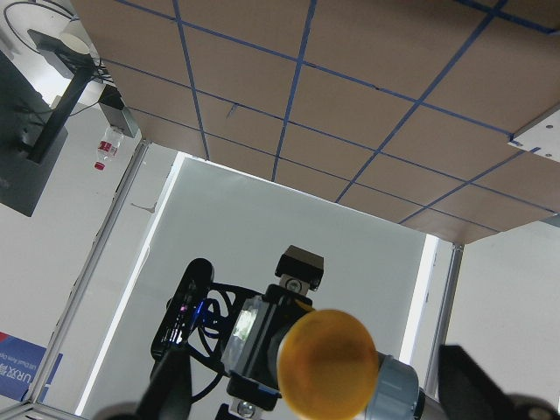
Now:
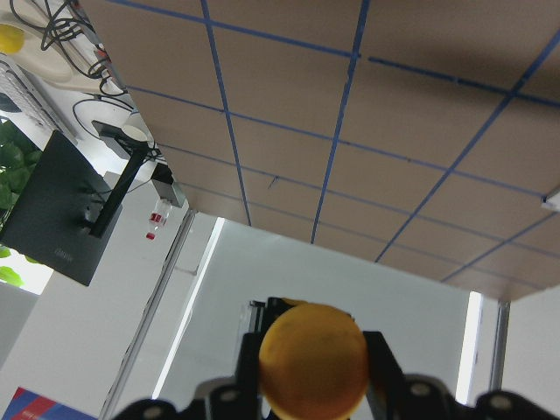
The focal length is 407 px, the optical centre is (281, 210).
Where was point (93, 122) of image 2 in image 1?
[29, 32]
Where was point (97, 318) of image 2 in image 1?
[48, 252]
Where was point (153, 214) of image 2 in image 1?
[102, 143]
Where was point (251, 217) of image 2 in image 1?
[209, 150]
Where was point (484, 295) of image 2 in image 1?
[440, 238]
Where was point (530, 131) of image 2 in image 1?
[507, 59]
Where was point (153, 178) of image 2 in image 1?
[101, 101]
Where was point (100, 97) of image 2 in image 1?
[35, 0]
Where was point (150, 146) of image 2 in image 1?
[96, 64]
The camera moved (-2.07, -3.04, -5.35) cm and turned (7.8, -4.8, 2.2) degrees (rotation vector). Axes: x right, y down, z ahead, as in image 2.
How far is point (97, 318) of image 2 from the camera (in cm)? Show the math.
Same point in image 1: (48, 252)
Lens distortion: small
Corrected for the turn = (48, 252) rotated by (-7.8, 4.8, -2.2) degrees = (89, 314)
Parallax in x = 89 - 97 = -8 px, too small to triangulate
Estimated depth ≈ 247.5 cm
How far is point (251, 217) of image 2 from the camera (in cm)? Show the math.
Same point in image 1: (209, 150)
Lens distortion: small
Corrected for the turn = (209, 150) rotated by (-7.8, 4.8, -2.2) degrees = (243, 208)
Parallax in y = 208 - 217 = -9 px, too small to triangulate
Estimated depth ≈ 142.9 cm
